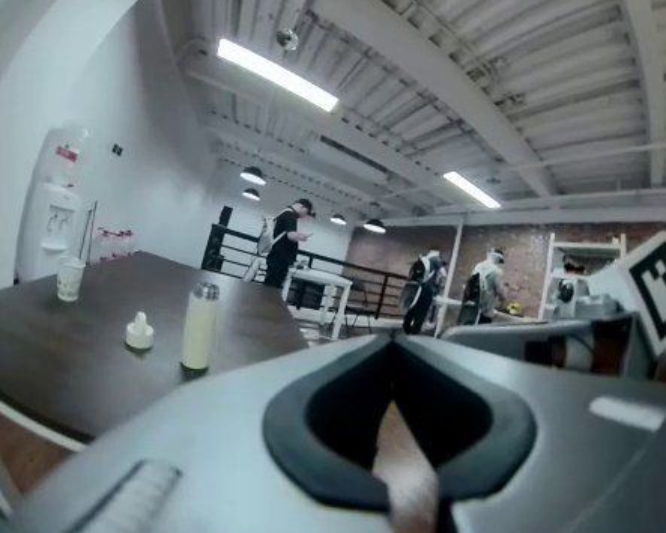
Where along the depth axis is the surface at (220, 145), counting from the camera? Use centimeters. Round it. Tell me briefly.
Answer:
The depth is 503 cm.
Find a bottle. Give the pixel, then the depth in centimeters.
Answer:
(200, 322), 43 cm
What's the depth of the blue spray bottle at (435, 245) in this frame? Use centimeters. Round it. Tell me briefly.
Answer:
I can't answer that: there isn't a blue spray bottle in the photo.
